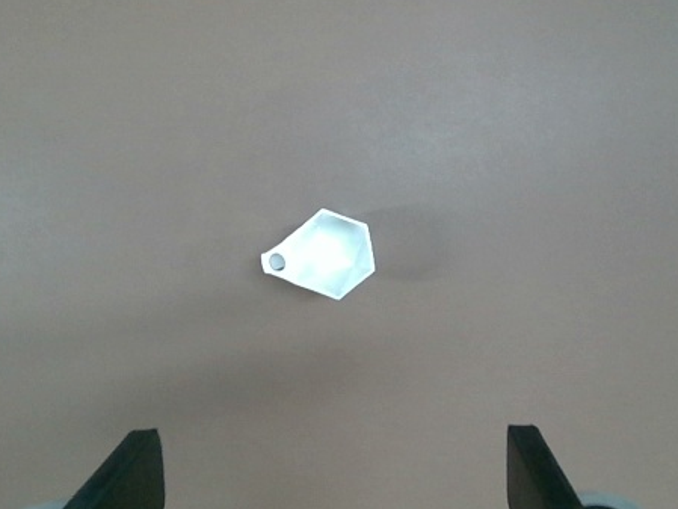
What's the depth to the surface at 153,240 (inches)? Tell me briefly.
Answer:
I'd say 26.2 inches.
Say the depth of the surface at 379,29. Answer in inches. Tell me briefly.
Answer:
24.7 inches or so.
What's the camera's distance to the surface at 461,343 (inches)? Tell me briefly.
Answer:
I'd estimate 25.7 inches.
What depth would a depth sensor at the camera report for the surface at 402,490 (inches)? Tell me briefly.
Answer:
Maybe 26.4 inches.
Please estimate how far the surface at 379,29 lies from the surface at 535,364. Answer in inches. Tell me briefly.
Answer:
roughly 16.2 inches
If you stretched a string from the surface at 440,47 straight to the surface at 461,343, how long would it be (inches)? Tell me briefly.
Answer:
Around 12.9 inches.
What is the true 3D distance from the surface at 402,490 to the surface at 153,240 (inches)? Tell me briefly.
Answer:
Just about 15.6 inches.
